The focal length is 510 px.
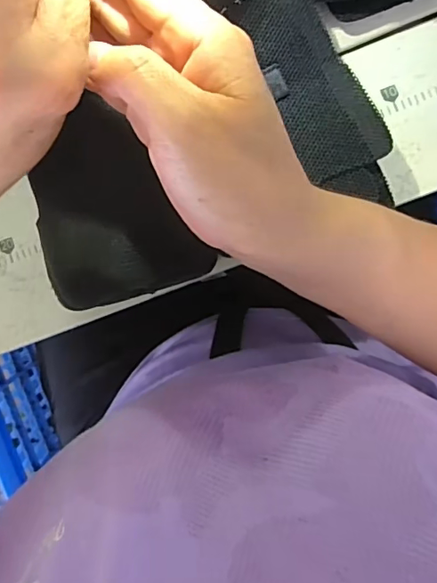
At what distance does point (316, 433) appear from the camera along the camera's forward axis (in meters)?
0.235

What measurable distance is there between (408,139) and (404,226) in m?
0.152

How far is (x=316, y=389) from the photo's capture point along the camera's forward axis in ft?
0.826

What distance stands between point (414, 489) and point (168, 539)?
0.095 meters

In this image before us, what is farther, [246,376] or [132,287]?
[132,287]

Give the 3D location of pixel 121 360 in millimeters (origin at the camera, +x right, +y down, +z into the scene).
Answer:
(-95, 63, 496)

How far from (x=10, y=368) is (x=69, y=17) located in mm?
602

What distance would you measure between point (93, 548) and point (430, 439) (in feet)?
0.467

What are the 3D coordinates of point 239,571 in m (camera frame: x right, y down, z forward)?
(0.006, 0.102, 0.211)

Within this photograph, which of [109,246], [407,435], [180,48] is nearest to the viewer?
[180,48]

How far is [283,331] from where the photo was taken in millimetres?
453

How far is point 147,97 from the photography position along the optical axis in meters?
0.166

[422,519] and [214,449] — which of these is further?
[214,449]

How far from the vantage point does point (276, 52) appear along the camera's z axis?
0.962ft

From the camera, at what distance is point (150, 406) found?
263mm

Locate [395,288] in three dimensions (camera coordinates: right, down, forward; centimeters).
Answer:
(7.9, -0.3, 24.6)

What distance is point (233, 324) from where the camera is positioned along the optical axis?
450 mm

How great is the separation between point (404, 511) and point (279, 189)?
12.4 cm

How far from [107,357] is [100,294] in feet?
0.709

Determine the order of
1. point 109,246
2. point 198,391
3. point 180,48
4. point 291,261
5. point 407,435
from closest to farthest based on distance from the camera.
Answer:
point 180,48
point 291,261
point 407,435
point 198,391
point 109,246

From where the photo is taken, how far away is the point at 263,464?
23.4cm

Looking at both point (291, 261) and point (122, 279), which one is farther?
point (122, 279)

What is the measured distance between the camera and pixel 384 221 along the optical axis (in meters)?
0.229
